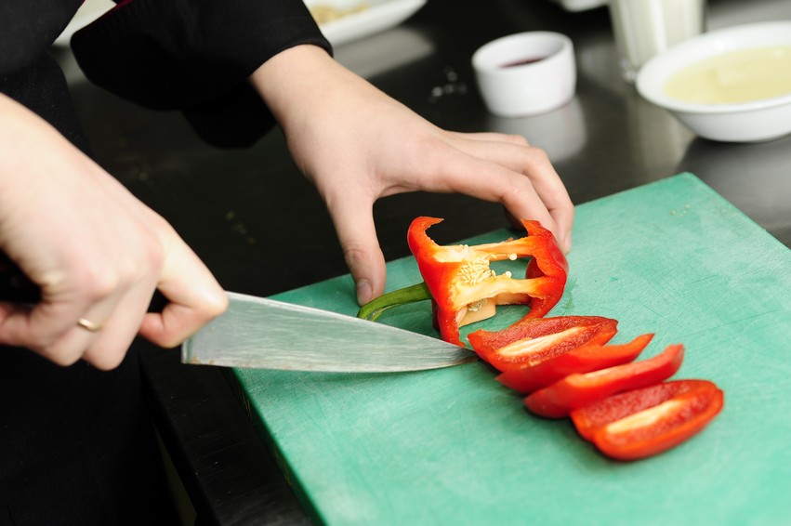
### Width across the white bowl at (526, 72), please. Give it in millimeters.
73 mm

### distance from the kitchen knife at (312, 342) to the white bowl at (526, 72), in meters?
0.385 m

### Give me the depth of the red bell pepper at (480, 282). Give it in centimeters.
75.7 cm

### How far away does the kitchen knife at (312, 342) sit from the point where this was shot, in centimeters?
71.2 cm

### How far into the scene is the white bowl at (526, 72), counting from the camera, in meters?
1.026 m

